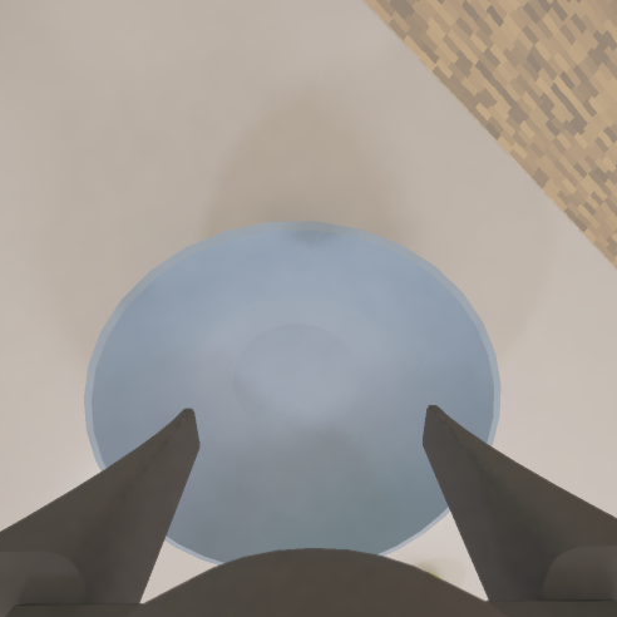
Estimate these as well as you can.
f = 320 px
Question: In the wrist view, how should the gripper be shifted to sit in line with the point at (x=197, y=533)? Answer in centimeters.
Answer: Left by 6.1 cm, down by 9.8 cm

Question: Which one's closer to my fingers, the point at (x=592, y=290) or the bowl at (x=295, y=386)?
Answer: The bowl at (x=295, y=386)

Question: What about the point at (x=152, y=247), within 5 cm of the jaw tips?
Answer: No

